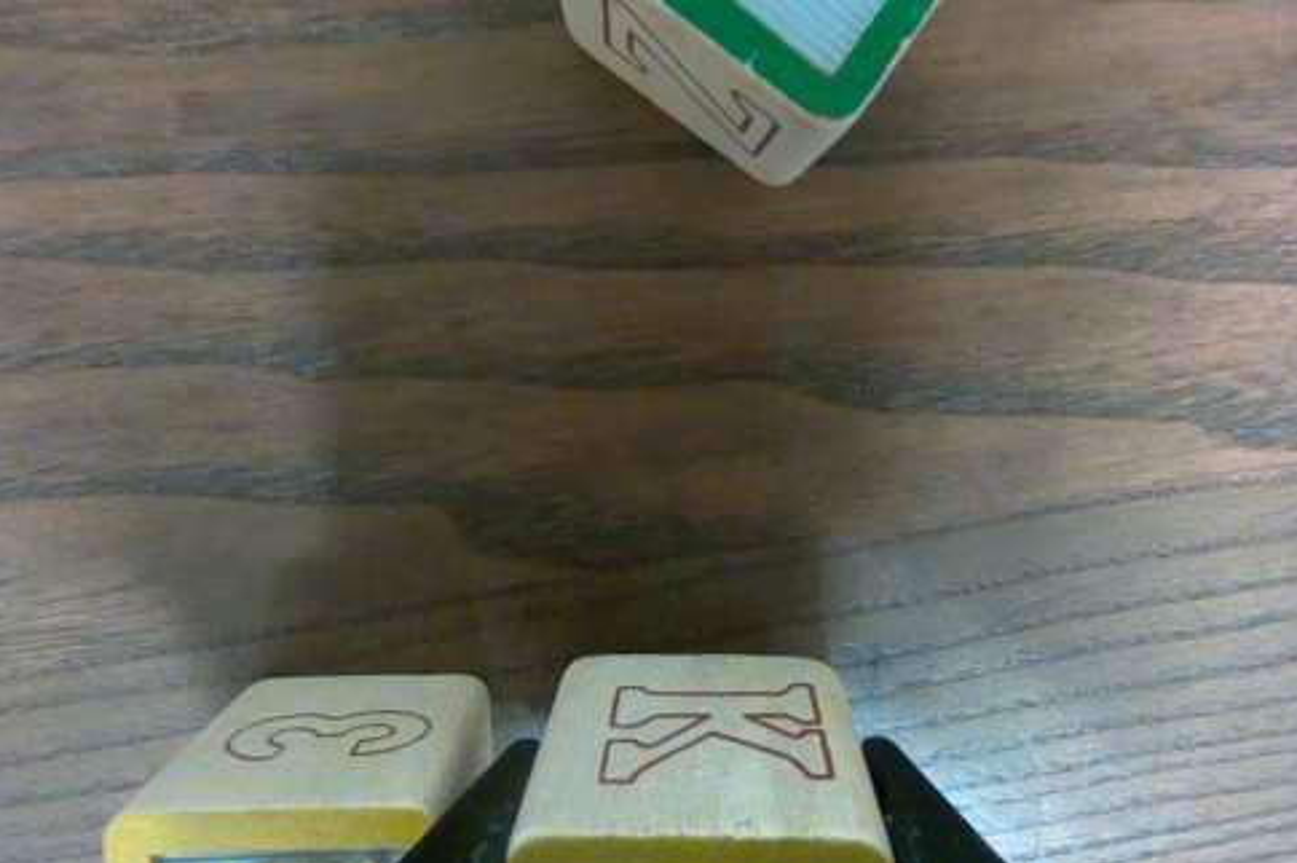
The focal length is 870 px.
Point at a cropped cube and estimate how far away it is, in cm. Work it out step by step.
Location: (700, 842)
Edge pixels: (521, 810), (877, 810)
Size in pixels = 877 - 521 = 356 px
Physical size ≈ 3.0 cm
Distance from the camera = focal length × physical size / size in pixels = 870 × 3.0 / 356 = 7.3 cm
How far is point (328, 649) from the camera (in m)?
0.10
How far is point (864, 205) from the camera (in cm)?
10.0
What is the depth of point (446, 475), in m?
0.10
